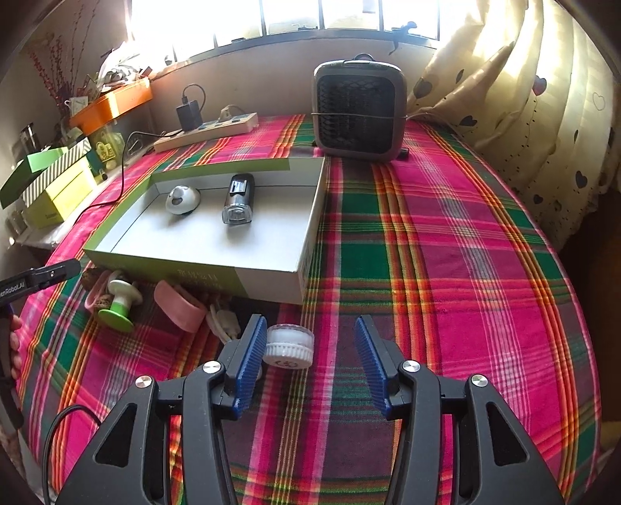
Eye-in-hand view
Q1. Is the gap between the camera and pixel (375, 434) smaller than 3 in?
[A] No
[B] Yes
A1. [A] No

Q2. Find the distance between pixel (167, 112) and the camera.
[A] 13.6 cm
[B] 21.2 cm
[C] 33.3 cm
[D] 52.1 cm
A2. [D] 52.1 cm

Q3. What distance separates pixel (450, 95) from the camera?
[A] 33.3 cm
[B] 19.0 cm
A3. [A] 33.3 cm

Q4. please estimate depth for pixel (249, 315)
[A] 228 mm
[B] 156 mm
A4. [B] 156 mm

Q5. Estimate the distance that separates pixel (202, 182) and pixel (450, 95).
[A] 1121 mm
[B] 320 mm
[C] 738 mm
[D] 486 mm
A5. [D] 486 mm

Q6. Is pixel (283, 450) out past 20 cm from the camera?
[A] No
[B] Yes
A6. [A] No

